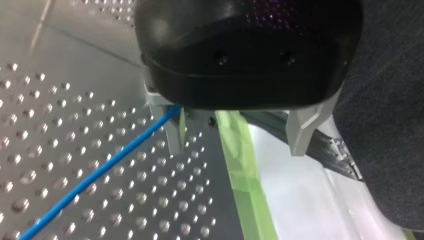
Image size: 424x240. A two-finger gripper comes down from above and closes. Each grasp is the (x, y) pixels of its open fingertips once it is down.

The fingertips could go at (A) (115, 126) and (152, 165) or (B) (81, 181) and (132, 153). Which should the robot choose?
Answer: A

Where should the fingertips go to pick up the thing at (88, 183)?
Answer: [[83, 142], [134, 189]]

